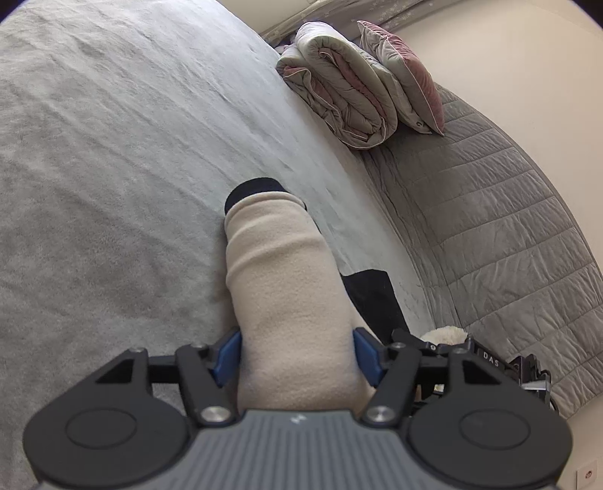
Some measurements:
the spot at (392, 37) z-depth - 86 centimeters
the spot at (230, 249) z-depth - 17 centimeters
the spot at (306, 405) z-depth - 11 centimeters
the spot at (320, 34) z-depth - 70 centimeters
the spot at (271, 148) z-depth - 39 centimeters
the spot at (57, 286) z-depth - 9 centimeters
